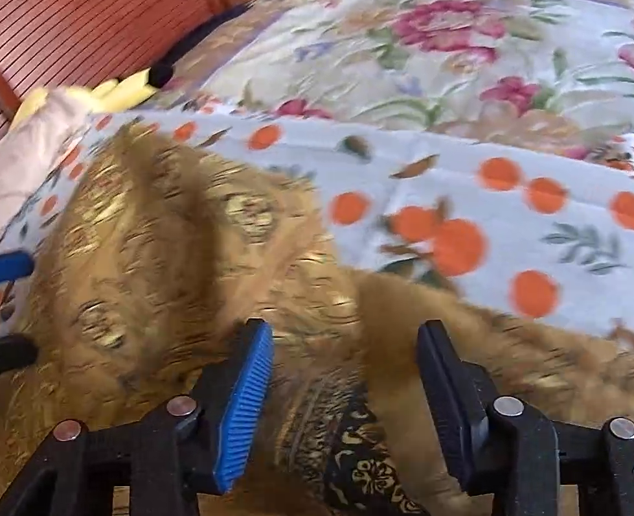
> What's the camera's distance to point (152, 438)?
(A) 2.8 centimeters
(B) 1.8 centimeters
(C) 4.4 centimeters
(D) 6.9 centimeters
D
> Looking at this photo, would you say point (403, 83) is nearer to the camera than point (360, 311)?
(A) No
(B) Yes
A
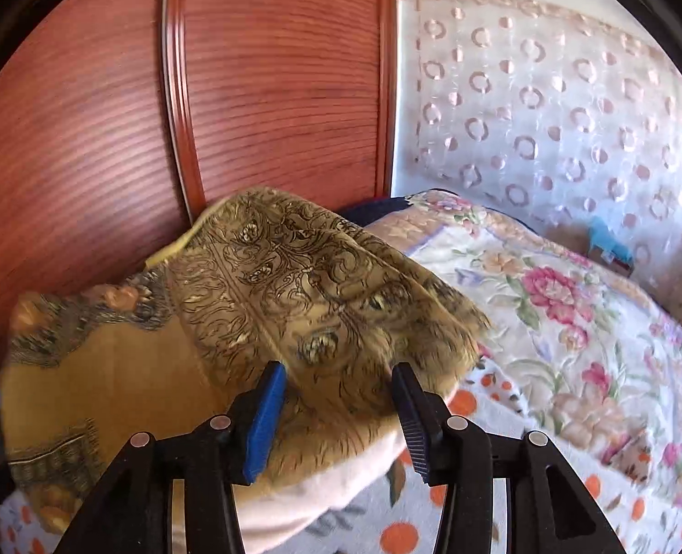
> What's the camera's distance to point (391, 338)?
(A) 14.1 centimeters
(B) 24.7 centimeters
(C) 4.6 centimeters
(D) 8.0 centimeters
A
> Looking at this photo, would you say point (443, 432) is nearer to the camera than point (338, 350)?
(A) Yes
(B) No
A
